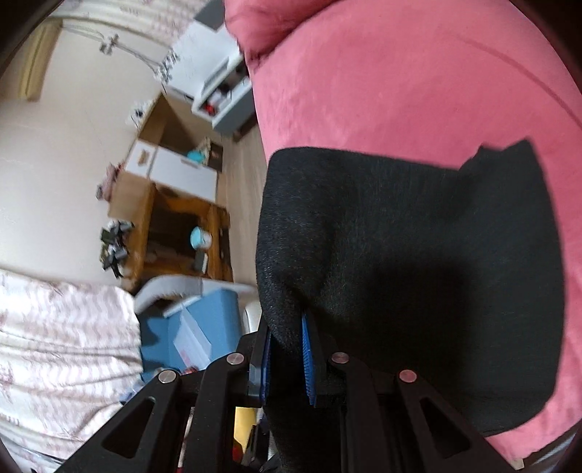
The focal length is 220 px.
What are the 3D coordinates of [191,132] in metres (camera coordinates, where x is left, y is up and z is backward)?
(0.876, 1.108, -1.716)

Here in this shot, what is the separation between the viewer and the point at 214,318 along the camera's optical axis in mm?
691

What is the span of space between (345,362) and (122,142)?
7.052ft

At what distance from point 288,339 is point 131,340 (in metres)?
1.04

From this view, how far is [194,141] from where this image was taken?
5.976ft

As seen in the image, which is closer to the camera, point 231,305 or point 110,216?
point 231,305

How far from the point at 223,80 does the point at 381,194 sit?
1.71m

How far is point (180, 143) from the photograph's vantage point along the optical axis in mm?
1774

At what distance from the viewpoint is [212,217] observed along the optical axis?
1263 mm

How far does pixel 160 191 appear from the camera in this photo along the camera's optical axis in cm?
110.4

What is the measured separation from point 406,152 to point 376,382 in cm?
26.3

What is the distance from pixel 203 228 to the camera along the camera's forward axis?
1.27 metres

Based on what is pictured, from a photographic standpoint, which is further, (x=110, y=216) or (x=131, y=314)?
(x=110, y=216)

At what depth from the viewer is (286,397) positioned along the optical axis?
0.09 meters

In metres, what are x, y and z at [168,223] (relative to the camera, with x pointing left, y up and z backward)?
(0.719, 0.179, -1.227)

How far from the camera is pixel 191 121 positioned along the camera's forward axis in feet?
5.28

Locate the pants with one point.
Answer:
(400, 255)

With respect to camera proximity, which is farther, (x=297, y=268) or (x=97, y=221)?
(x=97, y=221)
